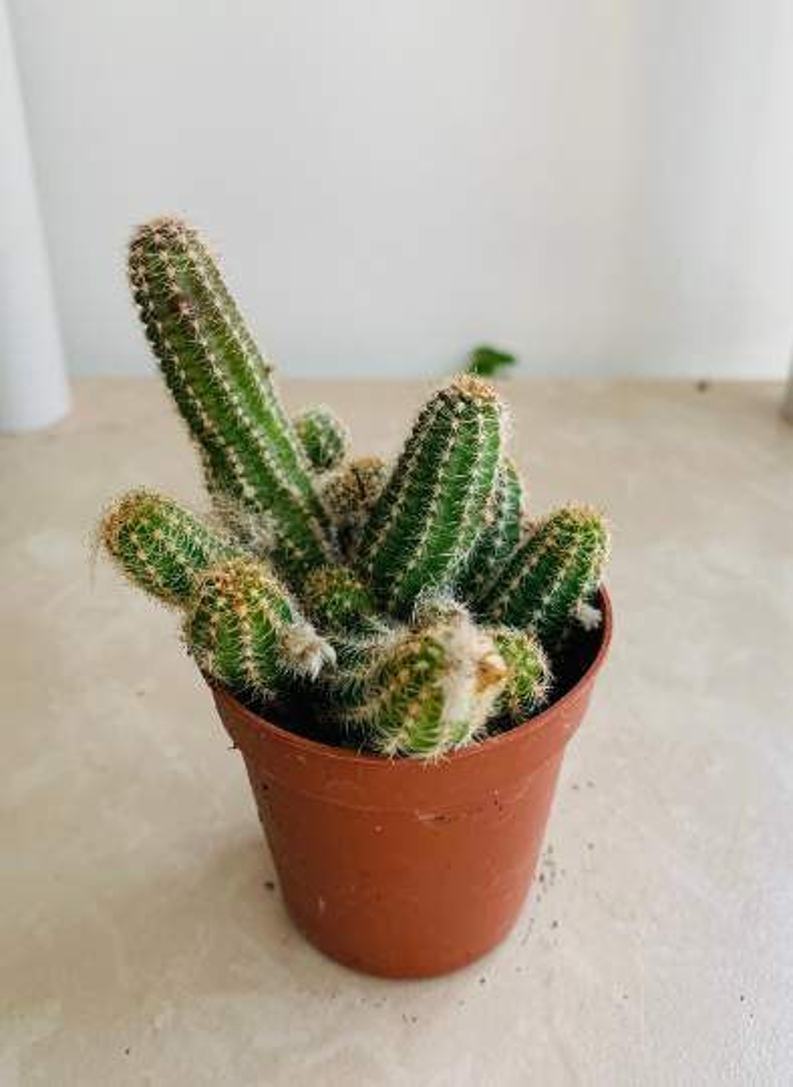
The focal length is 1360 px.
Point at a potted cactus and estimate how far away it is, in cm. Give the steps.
Location: (369, 629)
Endpoints: (176, 218), (496, 943)
Size in pixels = sqrt((496 - 176)^2 + (943 - 218)^2) = 792 px
Physical size ≈ 12.8 cm
Distance from the camera = focal length * physical size / size in pixels = 1360 * 12.8 / 792 = 22.0 cm
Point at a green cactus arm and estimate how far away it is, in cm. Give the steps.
Location: (222, 383)
Endpoints: (145, 226), (310, 568)
Size in pixels = sqrt((310 - 145)^2 + (568 - 226)^2) = 380 px
Physical size ≈ 6.2 cm
Distance from the camera = focal length * physical size / size in pixels = 1360 * 6.2 / 380 = 22.2 cm
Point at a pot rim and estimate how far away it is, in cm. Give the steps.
Location: (447, 755)
Endpoints: (254, 727), (592, 679)
Size in pixels = sqrt((592 - 254)^2 + (727 - 679)^2) = 341 px
Physical size ≈ 5.2 cm
Distance from the camera = focal length * physical size / size in pixels = 1360 * 5.2 / 341 = 20.7 cm
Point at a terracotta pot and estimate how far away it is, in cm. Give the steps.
Location: (411, 830)
Endpoints: (282, 878), (556, 778)
Size in pixels = sqrt((556 - 282)^2 + (878 - 778)^2) = 292 px
Physical size ≈ 4.9 cm
Distance from the camera = focal length * physical size / size in pixels = 1360 * 4.9 / 292 = 22.8 cm
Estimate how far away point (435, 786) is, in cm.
20.8
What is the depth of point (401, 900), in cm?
23.1
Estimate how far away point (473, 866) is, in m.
0.229
